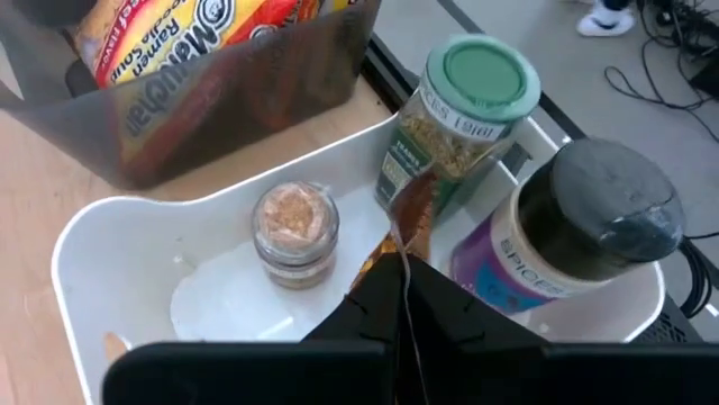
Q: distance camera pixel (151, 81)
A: 15.7 centimetres
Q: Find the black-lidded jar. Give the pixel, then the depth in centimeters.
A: (584, 225), 10.4 centimetres
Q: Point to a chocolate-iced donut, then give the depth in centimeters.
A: Not in this picture
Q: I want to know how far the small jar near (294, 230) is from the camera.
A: 15.4 centimetres
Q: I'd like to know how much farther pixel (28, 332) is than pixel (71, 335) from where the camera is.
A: 6.5 centimetres
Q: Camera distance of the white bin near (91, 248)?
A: 13.0 centimetres
